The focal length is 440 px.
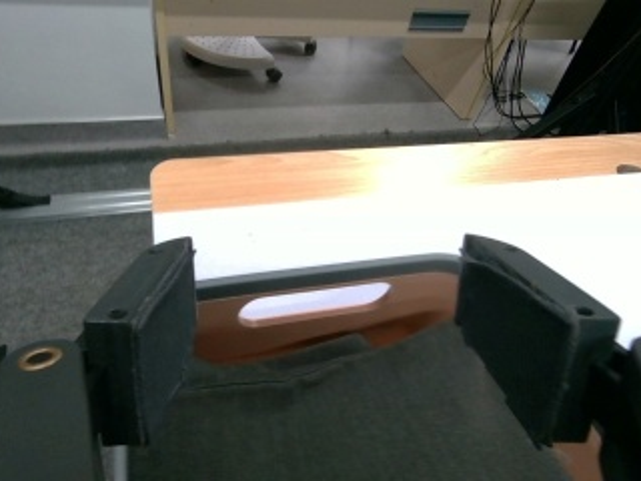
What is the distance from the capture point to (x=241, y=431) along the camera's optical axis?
9.41 inches

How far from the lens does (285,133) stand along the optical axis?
4.948 ft

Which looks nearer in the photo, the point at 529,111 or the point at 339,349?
the point at 339,349

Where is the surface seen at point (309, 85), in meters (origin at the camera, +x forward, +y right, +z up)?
(1.776, -0.048, 0.636)

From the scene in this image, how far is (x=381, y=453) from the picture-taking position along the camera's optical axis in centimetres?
24.3

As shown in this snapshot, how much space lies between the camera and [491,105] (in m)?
1.747

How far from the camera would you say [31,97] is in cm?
115.9

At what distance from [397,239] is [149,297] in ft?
1.019

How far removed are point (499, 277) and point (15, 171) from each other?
1414 millimetres

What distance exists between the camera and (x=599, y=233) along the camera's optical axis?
1.380 ft

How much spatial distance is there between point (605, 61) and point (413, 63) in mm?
828

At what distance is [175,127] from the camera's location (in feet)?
4.556

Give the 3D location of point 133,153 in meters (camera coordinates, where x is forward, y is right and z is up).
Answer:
(1.301, -0.584, 0.272)

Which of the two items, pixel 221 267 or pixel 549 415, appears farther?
pixel 221 267

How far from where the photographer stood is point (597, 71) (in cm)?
138.1

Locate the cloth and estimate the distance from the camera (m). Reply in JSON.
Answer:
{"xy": [359, 421], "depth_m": 0.254}

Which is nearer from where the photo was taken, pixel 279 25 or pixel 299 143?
pixel 279 25

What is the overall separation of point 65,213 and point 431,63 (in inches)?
61.89
